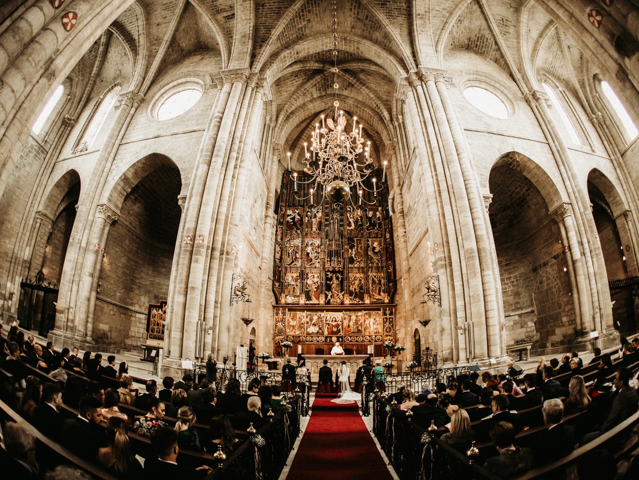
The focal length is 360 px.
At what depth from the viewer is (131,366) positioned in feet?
45.2

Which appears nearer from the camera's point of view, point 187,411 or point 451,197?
point 187,411

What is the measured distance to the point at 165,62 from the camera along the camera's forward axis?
1892 cm

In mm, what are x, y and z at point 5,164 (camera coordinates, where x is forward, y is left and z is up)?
(6369, 5400, 1301)

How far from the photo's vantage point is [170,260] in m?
21.0

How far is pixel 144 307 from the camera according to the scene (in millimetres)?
19274

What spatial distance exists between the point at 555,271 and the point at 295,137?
57.9 feet

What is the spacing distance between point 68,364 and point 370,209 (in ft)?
61.8

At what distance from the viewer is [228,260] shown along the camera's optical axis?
1394 centimetres

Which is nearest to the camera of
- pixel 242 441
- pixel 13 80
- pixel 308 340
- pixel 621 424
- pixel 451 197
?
pixel 621 424

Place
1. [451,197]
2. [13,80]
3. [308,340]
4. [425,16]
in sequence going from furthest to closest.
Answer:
[308,340] → [425,16] → [451,197] → [13,80]

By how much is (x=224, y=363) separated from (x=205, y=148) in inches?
332

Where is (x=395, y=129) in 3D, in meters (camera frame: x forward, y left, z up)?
(21.19, -4.49, 6.46)

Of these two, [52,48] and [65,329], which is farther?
[65,329]

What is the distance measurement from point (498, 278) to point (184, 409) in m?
11.7

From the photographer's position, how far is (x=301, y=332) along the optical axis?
2076 centimetres

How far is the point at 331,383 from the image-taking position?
1352cm

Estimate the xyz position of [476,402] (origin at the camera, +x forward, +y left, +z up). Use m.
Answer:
(5.81, -2.55, -2.64)

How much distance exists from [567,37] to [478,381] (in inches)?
658

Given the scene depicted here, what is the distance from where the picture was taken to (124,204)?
16941 mm

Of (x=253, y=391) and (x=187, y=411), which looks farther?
(x=253, y=391)

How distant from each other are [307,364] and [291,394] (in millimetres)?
8330

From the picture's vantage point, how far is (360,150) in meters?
12.7
